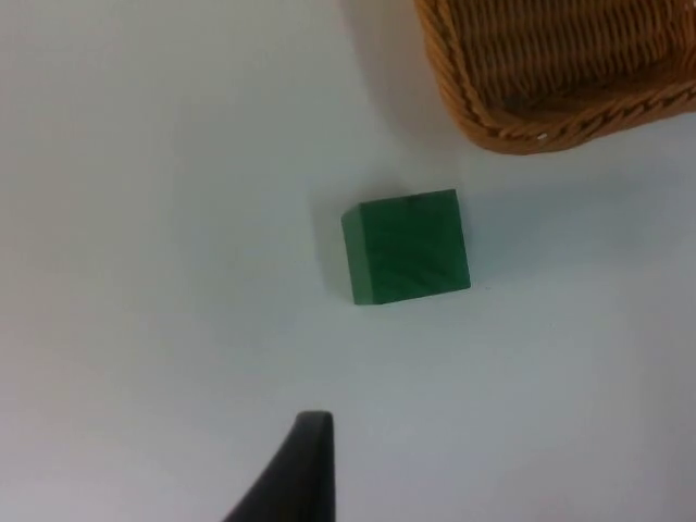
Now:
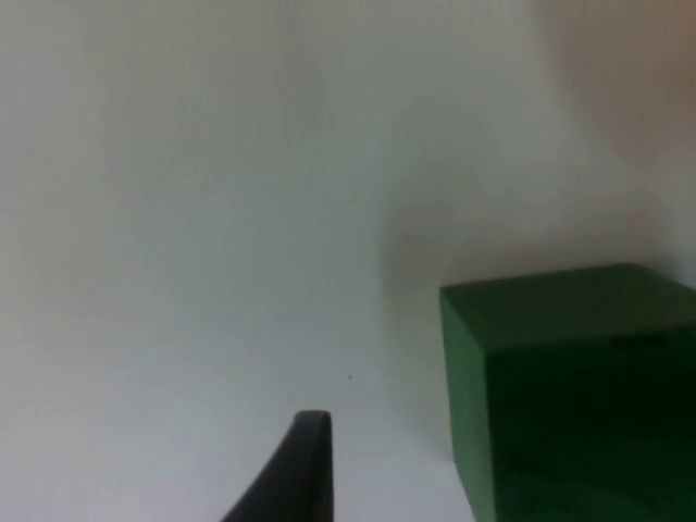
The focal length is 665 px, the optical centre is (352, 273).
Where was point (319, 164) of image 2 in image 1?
[282, 161]
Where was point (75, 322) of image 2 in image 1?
[167, 238]
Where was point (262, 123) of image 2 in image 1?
[256, 143]
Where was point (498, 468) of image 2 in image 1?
[369, 251]
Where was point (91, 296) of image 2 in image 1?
[175, 224]
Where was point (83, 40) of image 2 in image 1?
[174, 109]
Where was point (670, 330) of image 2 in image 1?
[427, 194]
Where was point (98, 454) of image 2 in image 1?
[177, 305]
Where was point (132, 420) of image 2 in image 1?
[194, 287]
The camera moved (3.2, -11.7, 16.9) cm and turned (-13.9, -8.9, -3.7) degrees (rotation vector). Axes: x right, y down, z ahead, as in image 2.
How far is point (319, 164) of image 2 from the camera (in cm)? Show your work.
Same point in image 1: (282, 161)
Lens distortion: small
Without the rotation = (282, 161) rotated by (13.9, 8.9, 3.7) degrees = (398, -16)
Disparity in y = -16 - 164 = -180 px
Pixels from centre = -16 - 273 = -289 px
Depth = (focal length · move down - pixels from centre · move ahead) / disparity = (665 · (-11.7) - (-289) · 16.9) / (-180) = (-7780.5 - (-4884.1)) / (-180) = -2896.4 / (-180) = 16.1 cm
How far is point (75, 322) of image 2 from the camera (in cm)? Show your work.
Same point in image 1: (167, 238)
Lens distortion: small
Without the rotation = (167, 238) rotated by (13.9, 8.9, 3.7) degrees = (277, 65)
Disparity in y = 65 - 322 = -257 px
Pixels from centre = 65 - 273 = -208 px
Depth = (focal length · move down - pixels from centre · move ahead) / disparity = (665 · (-11.7) - (-208) · 16.9) / (-257) = (-7780.5 - (-3515.2)) / (-257) = -4265.3 / (-257) = 16.6 cm
